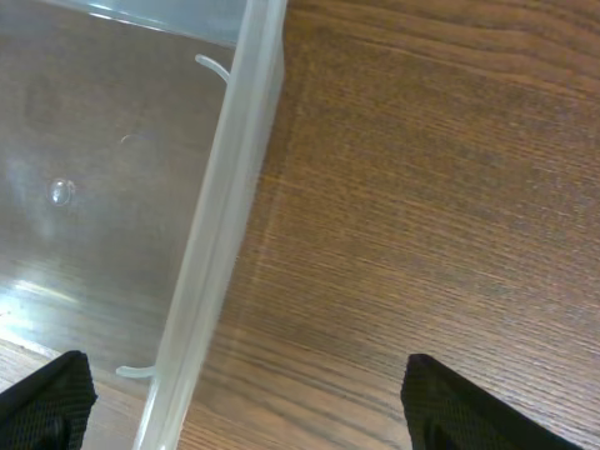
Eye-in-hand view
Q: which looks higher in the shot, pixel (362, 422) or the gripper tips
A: The gripper tips.
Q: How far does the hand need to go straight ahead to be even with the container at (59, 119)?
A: 11.7 centimetres.
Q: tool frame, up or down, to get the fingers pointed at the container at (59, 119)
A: Up.
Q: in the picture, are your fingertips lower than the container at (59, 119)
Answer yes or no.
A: Yes.
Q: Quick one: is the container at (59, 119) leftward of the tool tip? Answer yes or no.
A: Yes.
